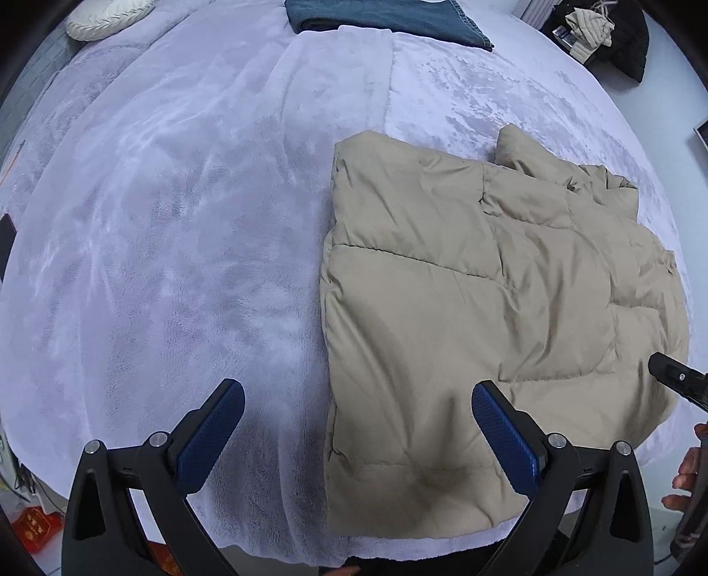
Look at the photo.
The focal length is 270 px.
**Question:** Of the jacket at column 486, row 310 and the blanket at column 176, row 231, which one is farther from the camera?
A: the blanket B: the jacket
**Answer:** A

**Question:** Of the spot at column 177, row 296 and the spot at column 175, row 119, which one is farther from the camera?
A: the spot at column 177, row 296 B: the spot at column 175, row 119
**Answer:** B

**Question:** Of the spot at column 371, row 355 and the spot at column 286, row 335, which one is farther from the camera?
A: the spot at column 371, row 355 B: the spot at column 286, row 335
**Answer:** B

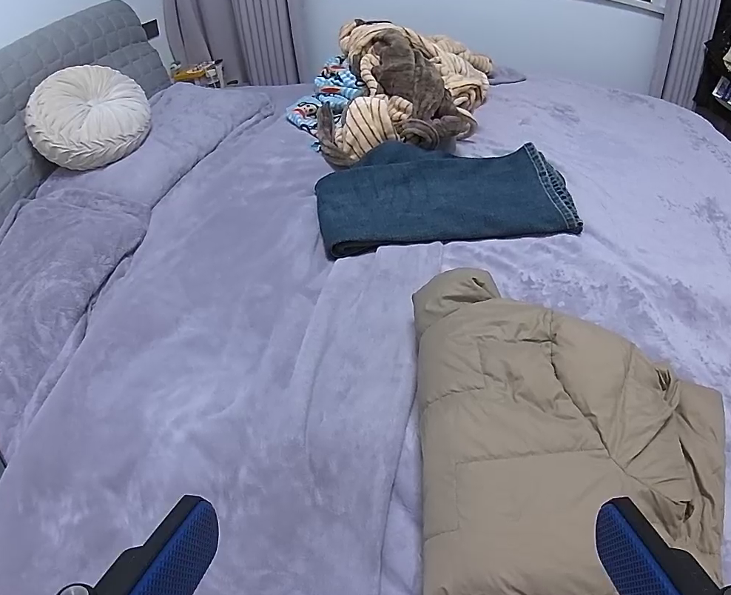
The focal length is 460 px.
**Question:** Of the folded tan quilted puffer jacket at column 556, row 455 and the folded dark-blue denim jeans at column 444, row 204, which one is farther from the camera?
A: the folded dark-blue denim jeans B: the folded tan quilted puffer jacket
**Answer:** A

**Question:** Of the lilac plush bedspread at column 223, row 381 and the spot at column 191, row 443, which one is farther from the camera?
A: the lilac plush bedspread at column 223, row 381 B: the spot at column 191, row 443
**Answer:** A

**Question:** Of the spot at column 379, row 507 and the spot at column 630, row 478, which one is farther from the camera?
A: the spot at column 630, row 478 B: the spot at column 379, row 507
**Answer:** B

